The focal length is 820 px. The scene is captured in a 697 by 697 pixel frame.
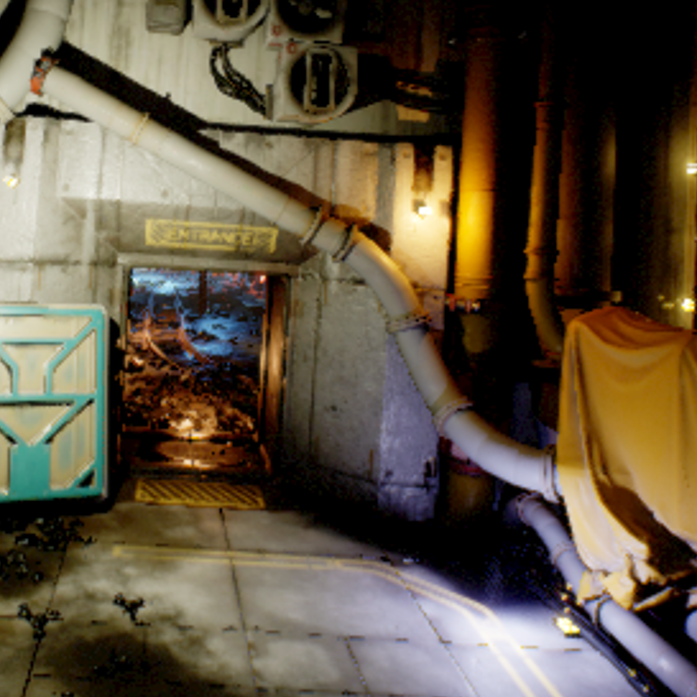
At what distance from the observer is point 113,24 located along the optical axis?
8.48m

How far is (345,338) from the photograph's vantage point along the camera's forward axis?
31.2ft

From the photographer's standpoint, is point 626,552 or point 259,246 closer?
point 626,552

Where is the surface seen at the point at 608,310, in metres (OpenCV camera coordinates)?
(2.35, -0.44, 8.35)

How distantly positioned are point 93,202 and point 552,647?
227 inches

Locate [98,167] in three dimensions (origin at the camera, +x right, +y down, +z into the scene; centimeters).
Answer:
(-271, -194, 843)

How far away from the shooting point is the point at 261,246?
367 inches

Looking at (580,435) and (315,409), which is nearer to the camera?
(580,435)

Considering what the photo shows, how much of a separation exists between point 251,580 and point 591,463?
304 cm

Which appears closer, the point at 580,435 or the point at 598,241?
the point at 580,435

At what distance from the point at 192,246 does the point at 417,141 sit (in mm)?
2858

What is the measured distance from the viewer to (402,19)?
9212 mm

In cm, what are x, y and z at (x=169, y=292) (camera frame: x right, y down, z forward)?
(-657, -202, 2970)

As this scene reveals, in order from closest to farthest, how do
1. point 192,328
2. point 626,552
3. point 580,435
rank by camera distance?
point 626,552
point 580,435
point 192,328

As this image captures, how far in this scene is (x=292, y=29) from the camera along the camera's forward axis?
27.4 ft

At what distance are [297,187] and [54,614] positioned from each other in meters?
4.83

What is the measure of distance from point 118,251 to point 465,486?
450 centimetres

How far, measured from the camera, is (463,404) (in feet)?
28.3

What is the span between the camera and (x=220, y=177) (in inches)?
332

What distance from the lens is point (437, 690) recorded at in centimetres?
639

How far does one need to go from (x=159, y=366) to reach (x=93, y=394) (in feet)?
23.6

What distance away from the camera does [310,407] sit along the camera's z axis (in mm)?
9785

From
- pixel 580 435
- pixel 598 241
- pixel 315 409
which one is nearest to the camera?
pixel 580 435
